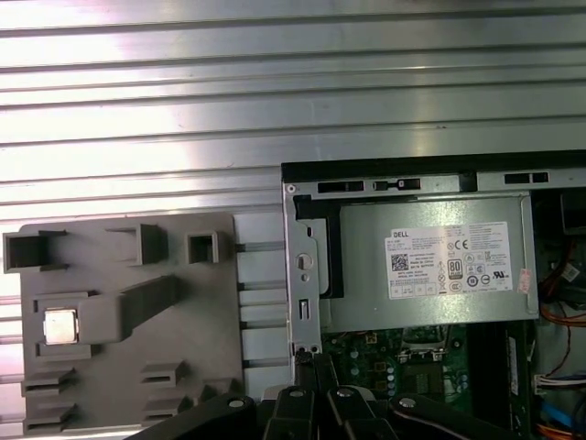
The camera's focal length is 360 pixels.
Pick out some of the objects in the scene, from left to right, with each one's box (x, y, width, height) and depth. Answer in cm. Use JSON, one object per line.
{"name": "silver CPU chip", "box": [43, 309, 35, 36], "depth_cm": 35.0}
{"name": "green circuit board", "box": [322, 325, 150, 88], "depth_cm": 35.6}

